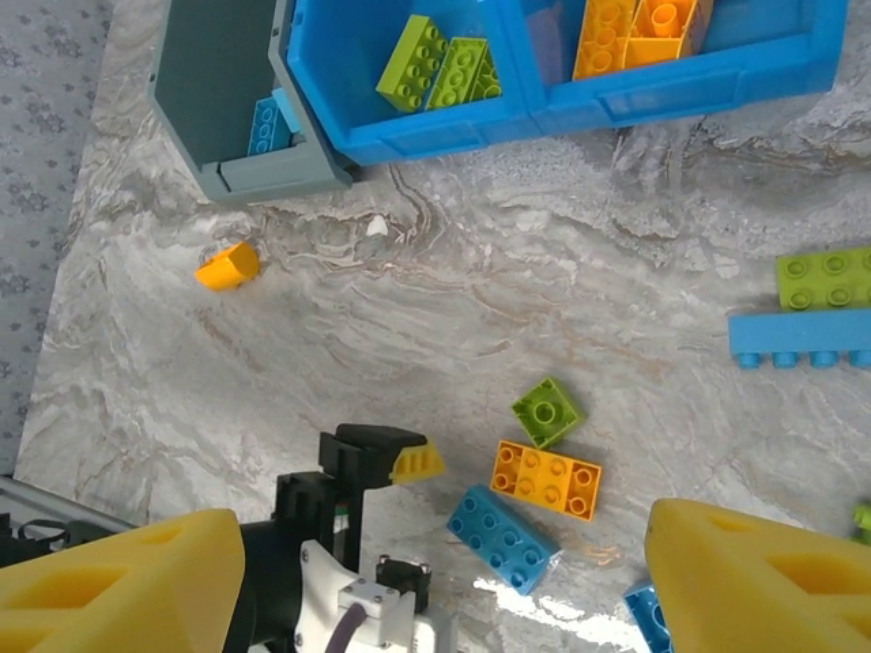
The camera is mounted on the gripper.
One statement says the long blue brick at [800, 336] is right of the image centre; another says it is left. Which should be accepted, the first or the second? The first
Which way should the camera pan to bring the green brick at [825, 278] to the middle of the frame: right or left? Right
